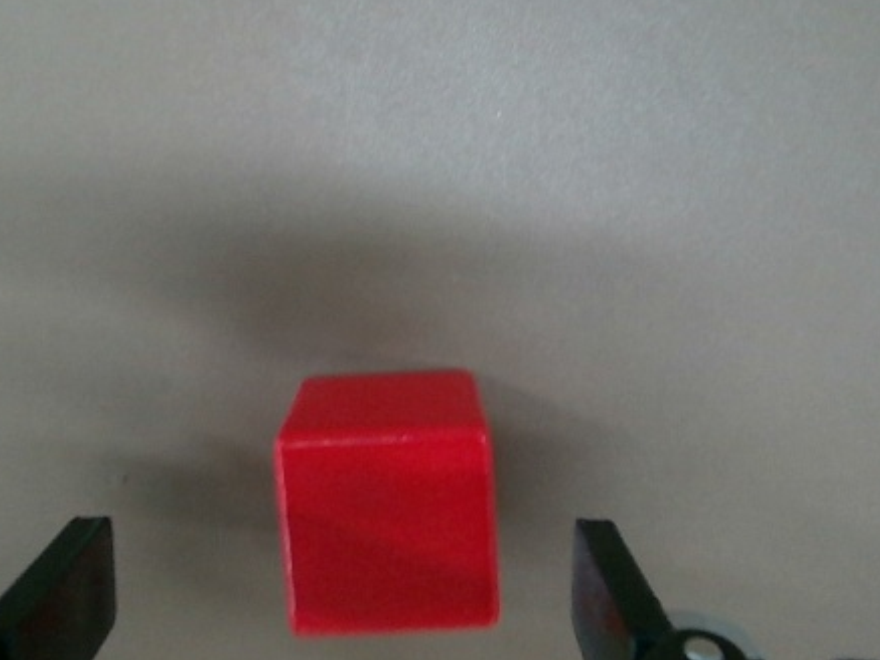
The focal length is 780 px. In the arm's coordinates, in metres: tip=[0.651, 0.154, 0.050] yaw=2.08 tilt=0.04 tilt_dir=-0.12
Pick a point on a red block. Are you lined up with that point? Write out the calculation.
Red block: pixel (385, 500)
Where the gripper would land: (351, 506)
Error right in the image ≈ 0.008 m
Error up in the image ≈ 0.001 m
Image right, in the arm's axes = (cos(yaw), sin(yaw)) = (cos(2.08), sin(2.08)) = (-0.487, 0.873)
Image up, in the arm's axes = (-sin(yaw), cos(yaw)) = (-0.873, -0.487)
Move = error right × image right + error up × image up = 0.008 × (-0.487, 0.873) + 0.001 × (-0.873, -0.487) = (-0.005, 0.006) m
Target = tip + move = (0.651, 0.154) + (-0.005, 0.006) = (0.646, 0.160) m
Length of the move = √((-0.005)² + 0.006²) = 0.008 m
Lined up (within 0.02 m)? 0.008 < 0.02, so yes
